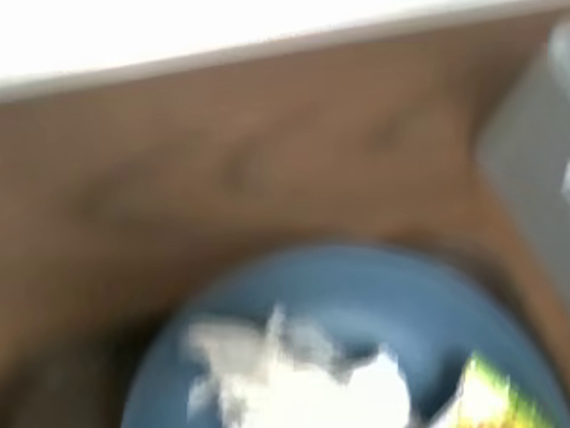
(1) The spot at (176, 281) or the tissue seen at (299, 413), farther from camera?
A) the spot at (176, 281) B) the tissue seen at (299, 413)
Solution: A
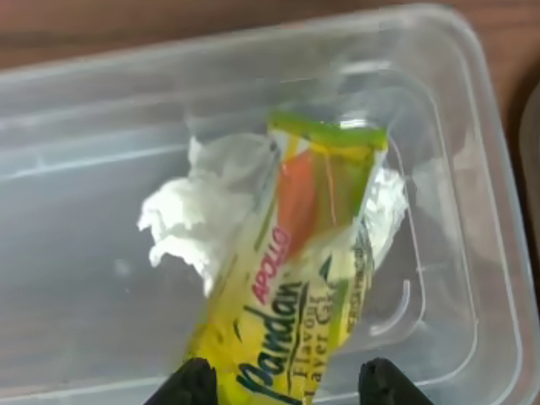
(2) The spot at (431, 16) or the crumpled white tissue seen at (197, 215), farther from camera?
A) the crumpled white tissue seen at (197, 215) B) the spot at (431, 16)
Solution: A
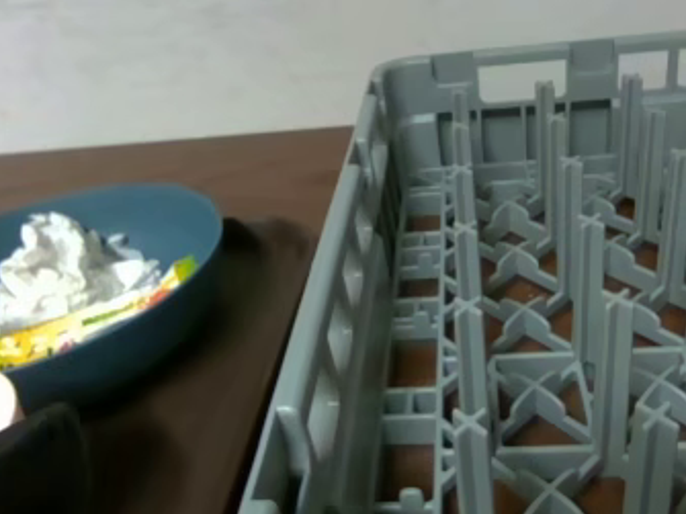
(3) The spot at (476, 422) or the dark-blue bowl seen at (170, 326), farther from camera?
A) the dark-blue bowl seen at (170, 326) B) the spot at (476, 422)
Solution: A
